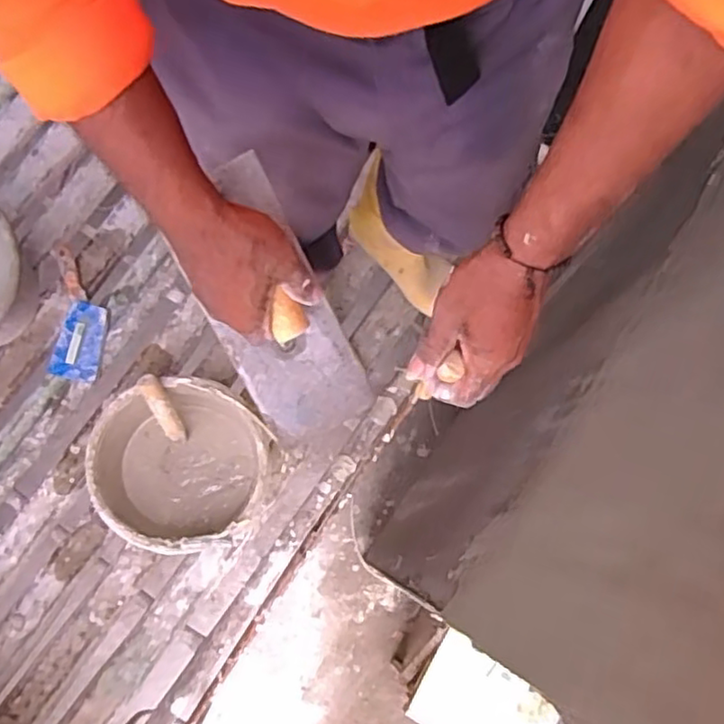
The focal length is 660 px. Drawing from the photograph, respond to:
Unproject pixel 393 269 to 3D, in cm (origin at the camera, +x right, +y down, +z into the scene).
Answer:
(5.1, -16.5, 120.9)

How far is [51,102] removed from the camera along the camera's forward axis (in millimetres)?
368

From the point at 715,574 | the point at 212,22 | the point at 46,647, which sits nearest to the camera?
the point at 212,22

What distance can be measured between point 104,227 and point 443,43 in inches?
38.18

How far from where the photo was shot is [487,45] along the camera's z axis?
0.533m

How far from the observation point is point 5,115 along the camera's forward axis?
127.3 cm

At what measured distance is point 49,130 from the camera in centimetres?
128.0

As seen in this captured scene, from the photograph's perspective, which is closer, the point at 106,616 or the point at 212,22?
the point at 212,22

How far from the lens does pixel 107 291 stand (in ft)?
4.061

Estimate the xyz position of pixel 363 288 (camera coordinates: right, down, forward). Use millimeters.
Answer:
(-3, -139, 1281)

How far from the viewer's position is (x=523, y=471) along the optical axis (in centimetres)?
128.2

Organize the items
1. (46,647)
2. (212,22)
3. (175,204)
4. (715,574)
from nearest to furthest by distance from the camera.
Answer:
(175,204) < (212,22) < (715,574) < (46,647)

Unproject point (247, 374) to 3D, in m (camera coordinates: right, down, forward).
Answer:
(-0.104, 0.012, 0.578)

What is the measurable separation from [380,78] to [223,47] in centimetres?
12.1

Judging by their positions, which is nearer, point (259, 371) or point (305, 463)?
point (259, 371)

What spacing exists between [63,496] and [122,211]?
0.559 m

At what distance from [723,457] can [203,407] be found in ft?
2.541

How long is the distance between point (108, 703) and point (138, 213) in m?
0.900

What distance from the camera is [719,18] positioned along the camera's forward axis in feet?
1.071

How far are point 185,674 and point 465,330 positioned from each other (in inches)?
35.91

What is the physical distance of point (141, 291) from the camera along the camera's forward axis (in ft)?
4.090

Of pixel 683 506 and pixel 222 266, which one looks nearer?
pixel 222 266

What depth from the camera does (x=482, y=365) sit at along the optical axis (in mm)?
507
